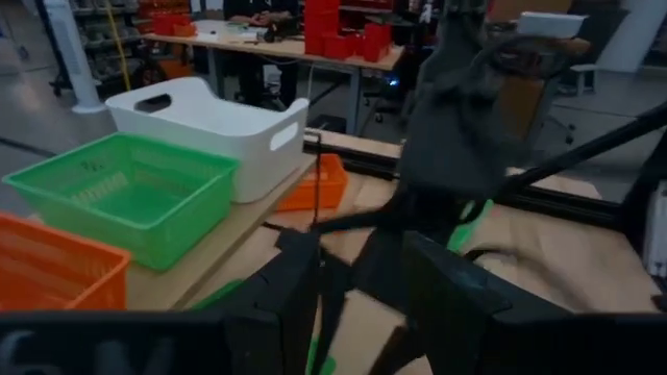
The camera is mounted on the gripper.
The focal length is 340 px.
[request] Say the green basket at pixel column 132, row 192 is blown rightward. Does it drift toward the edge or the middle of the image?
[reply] the middle
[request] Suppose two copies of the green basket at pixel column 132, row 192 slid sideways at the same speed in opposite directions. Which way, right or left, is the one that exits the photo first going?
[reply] left
